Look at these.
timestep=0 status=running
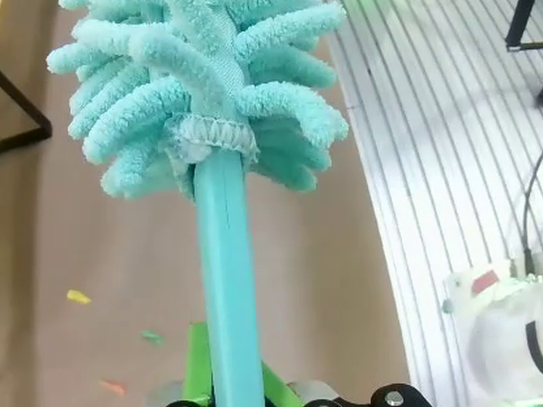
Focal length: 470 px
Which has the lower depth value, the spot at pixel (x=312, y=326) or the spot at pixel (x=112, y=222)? That would be the spot at pixel (x=312, y=326).
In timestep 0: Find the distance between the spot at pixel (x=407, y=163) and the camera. Somewhere near 27.3 in.
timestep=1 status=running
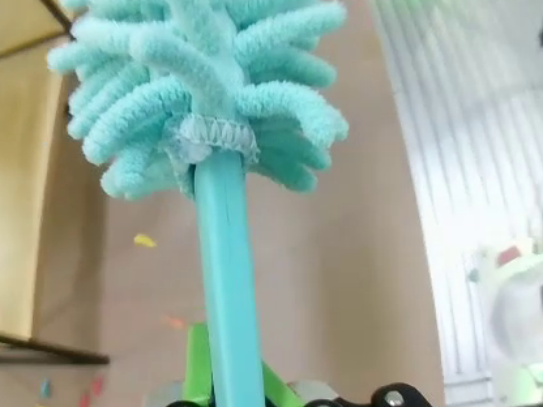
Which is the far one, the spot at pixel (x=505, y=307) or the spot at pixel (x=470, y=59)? The spot at pixel (x=470, y=59) is the farther one.
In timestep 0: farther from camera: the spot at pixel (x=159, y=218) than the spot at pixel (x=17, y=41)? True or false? False.
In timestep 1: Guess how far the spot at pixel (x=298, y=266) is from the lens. About 21.9 in.
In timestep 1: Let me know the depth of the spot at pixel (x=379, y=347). 19.8 in from the camera.
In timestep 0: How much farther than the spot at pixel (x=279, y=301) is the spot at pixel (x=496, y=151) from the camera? Estimated 7.6 in.
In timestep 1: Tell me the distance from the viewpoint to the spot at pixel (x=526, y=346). Around 20.9 in.
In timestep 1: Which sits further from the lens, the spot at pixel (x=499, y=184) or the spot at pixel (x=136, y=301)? I'd go with the spot at pixel (x=499, y=184).
